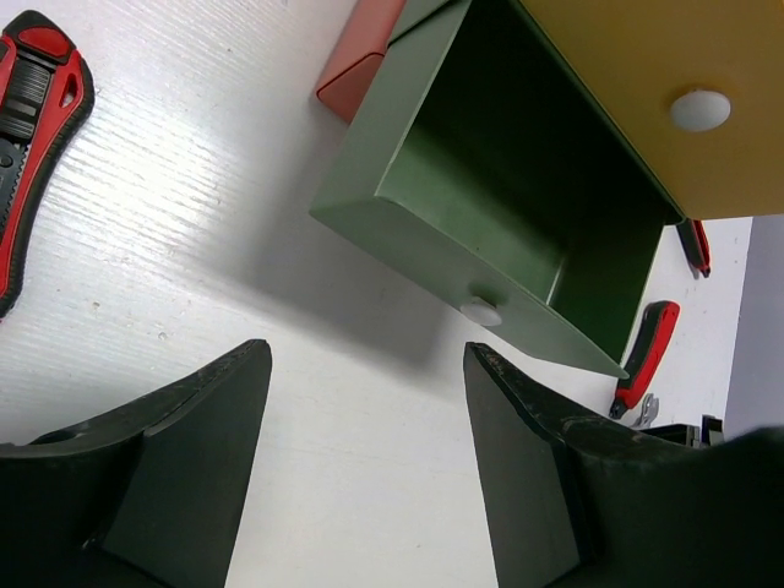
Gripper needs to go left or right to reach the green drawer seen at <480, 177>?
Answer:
right
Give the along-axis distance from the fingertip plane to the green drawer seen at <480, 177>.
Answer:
around 0.147 meters
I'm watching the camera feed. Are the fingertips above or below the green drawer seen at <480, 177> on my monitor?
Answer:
below
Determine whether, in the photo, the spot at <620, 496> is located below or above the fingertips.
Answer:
below
